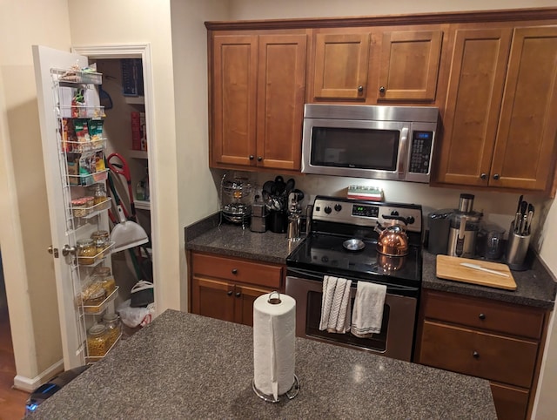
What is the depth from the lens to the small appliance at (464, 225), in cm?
242.0
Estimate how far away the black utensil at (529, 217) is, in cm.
224.0
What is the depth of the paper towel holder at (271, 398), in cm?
116.1
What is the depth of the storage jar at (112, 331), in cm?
263.3
